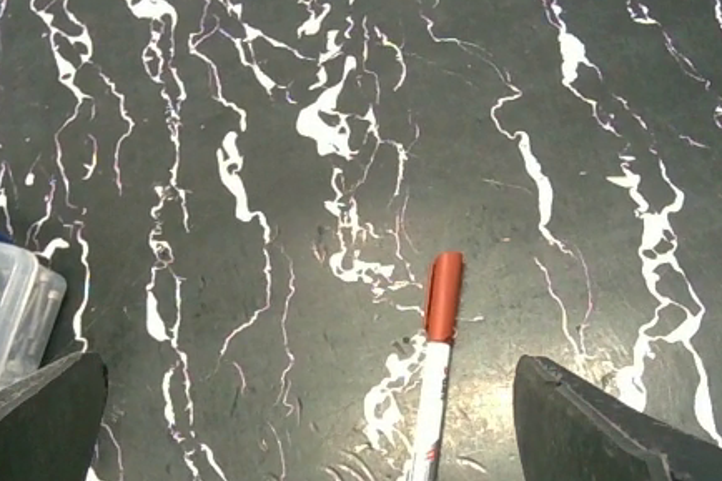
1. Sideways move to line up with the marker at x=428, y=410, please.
Relative to the jaws, the side-to-side position of the marker at x=428, y=410 is 46 millimetres to the right.
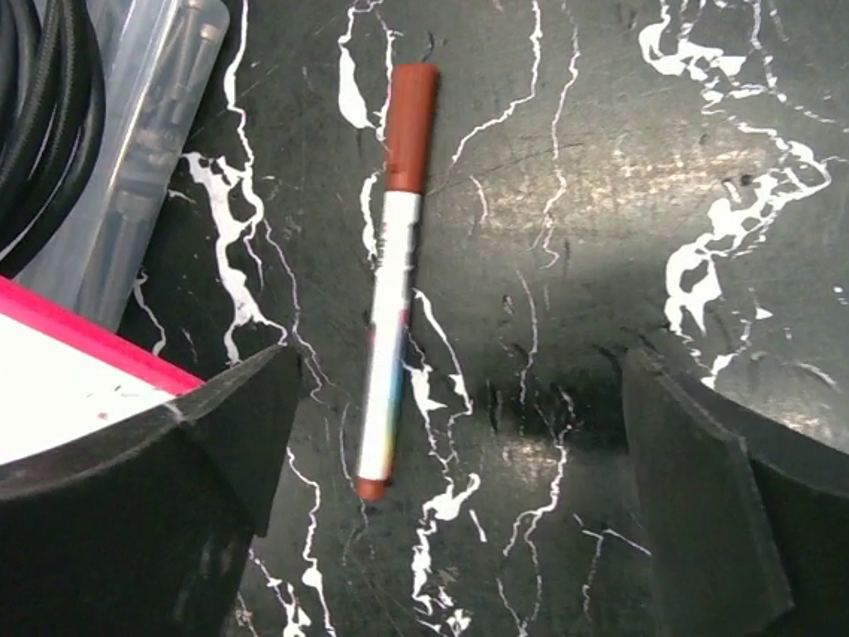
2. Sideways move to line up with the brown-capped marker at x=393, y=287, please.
Relative to the jaws, the side-to-side position of the brown-capped marker at x=393, y=287 is 24 millimetres to the left.
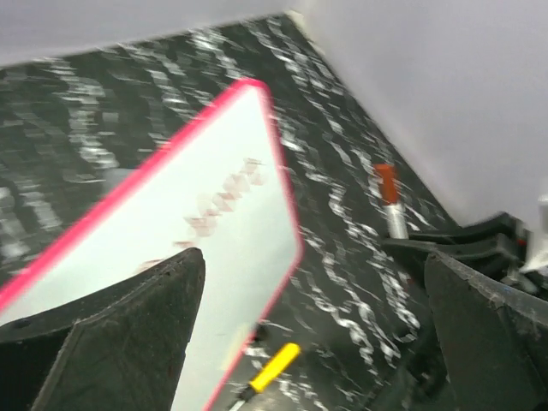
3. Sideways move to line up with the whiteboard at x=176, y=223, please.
Relative to the jaws, the side-to-side position of the whiteboard at x=176, y=223 is 120 millimetres to the left.
